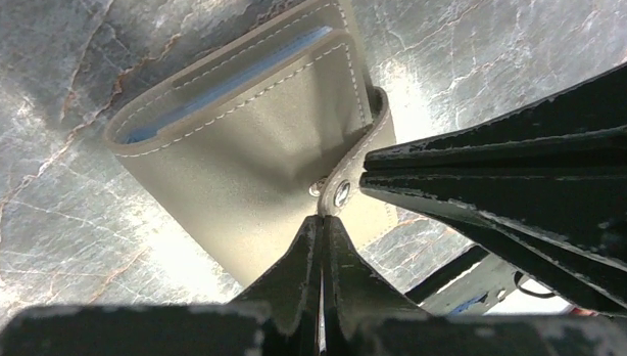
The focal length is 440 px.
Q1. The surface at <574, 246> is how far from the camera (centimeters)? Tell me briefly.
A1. The distance from the camera to the surface at <574, 246> is 8 centimeters.

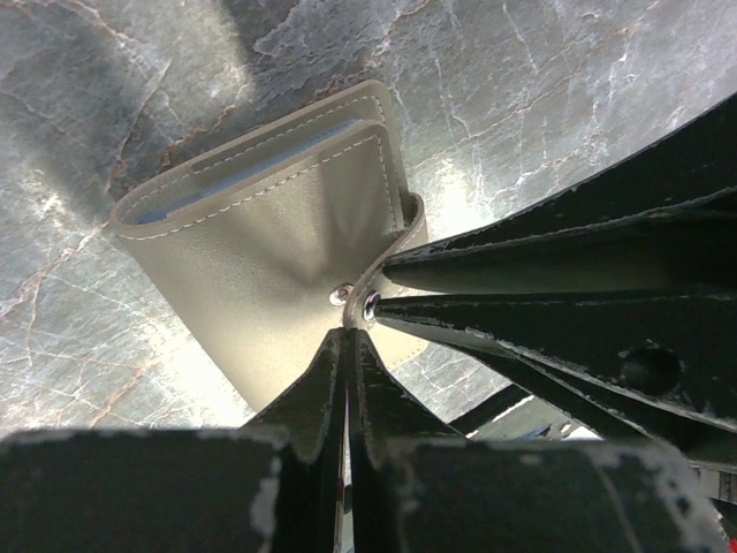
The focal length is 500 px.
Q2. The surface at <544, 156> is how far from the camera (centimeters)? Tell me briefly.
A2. The distance from the camera to the surface at <544, 156> is 20 centimeters.

